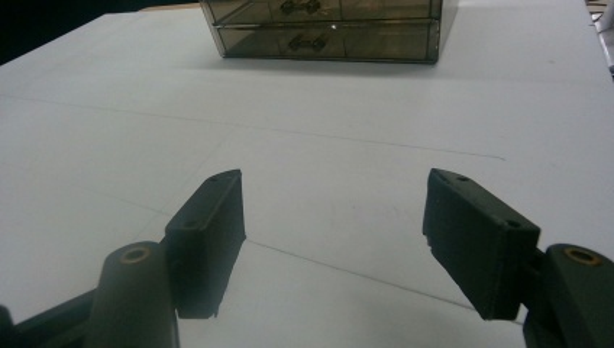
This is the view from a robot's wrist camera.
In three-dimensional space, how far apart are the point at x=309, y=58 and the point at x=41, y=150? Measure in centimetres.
26.8 cm

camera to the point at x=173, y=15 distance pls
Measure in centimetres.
54.6 cm

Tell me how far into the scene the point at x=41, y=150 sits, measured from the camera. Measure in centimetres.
29.3 cm

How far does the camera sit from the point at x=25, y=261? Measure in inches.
7.6 in

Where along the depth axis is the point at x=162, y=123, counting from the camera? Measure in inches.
11.2 in

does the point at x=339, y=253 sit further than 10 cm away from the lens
yes

